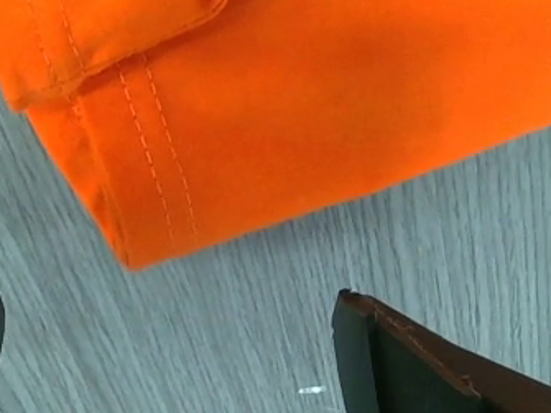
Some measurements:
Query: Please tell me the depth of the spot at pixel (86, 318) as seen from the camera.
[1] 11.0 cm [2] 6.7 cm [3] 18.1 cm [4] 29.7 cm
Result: 3
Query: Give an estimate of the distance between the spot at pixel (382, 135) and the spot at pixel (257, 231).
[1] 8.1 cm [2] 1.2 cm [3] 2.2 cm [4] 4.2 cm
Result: 4
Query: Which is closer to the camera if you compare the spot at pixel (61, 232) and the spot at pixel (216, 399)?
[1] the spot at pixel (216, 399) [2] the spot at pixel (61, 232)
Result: 2
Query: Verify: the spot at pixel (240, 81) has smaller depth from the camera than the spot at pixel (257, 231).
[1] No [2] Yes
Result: 2
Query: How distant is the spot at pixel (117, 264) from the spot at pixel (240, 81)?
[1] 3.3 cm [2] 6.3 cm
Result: 2
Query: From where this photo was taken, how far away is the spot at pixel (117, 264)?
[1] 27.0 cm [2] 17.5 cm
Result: 2
